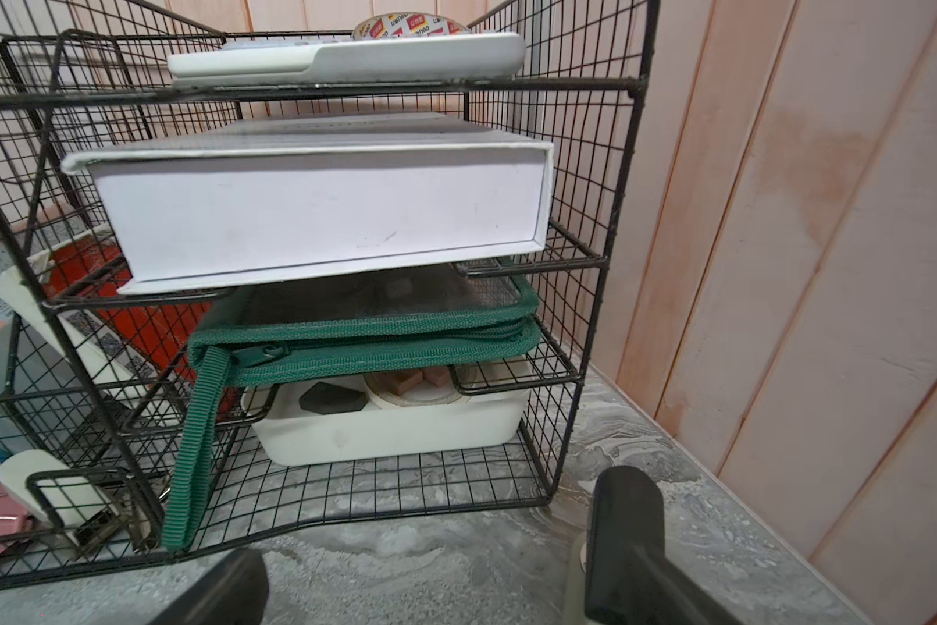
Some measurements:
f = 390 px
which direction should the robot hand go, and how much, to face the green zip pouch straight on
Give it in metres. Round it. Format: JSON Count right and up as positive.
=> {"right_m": -0.02, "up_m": 0.01}
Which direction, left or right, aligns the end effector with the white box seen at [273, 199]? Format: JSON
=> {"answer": "left"}
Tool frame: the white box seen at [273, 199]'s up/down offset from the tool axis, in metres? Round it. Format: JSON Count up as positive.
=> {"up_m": 0.07}
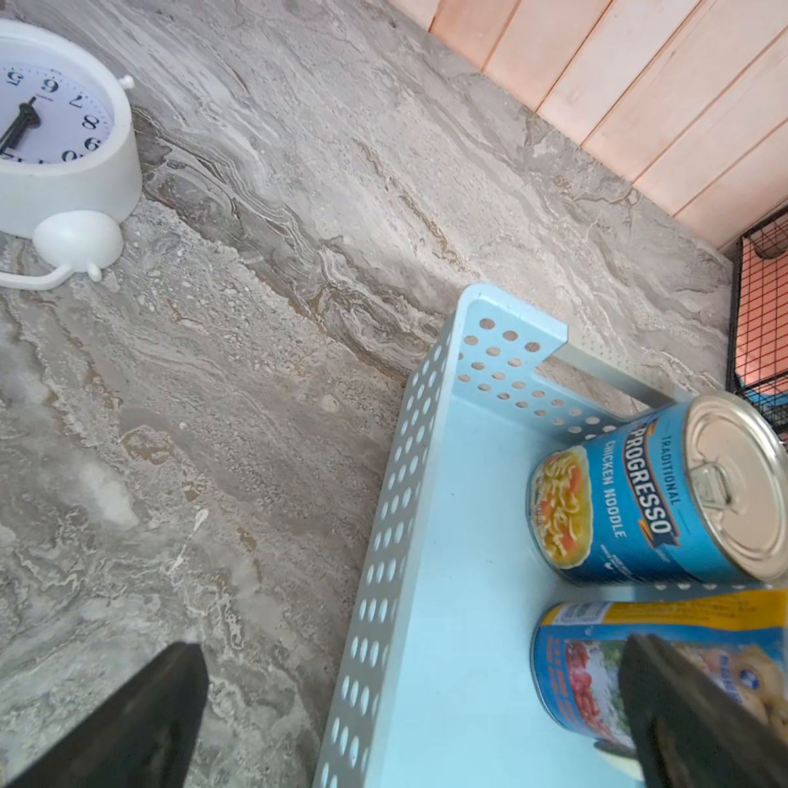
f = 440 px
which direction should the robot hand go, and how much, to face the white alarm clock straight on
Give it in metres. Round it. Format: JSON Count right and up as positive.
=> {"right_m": -0.19, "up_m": 0.11}
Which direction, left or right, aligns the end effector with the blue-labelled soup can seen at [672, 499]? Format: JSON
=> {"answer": "right"}
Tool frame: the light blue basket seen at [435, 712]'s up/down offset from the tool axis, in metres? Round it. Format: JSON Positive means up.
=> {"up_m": -0.14}
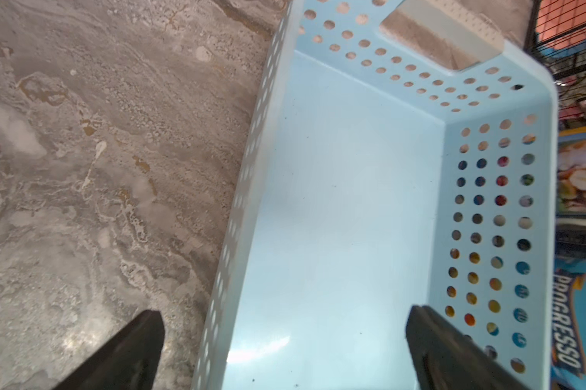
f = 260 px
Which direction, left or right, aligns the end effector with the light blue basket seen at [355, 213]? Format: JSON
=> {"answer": "right"}
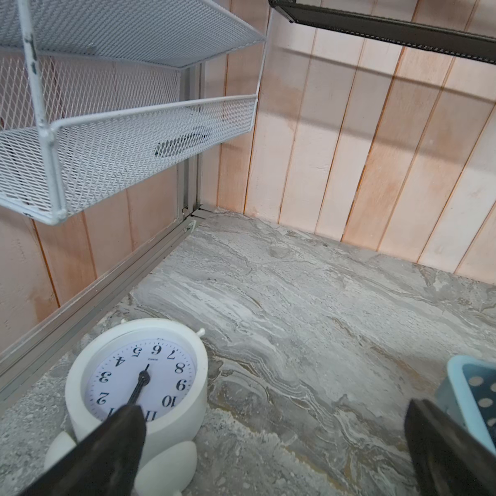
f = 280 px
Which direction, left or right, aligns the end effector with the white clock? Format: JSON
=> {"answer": "left"}
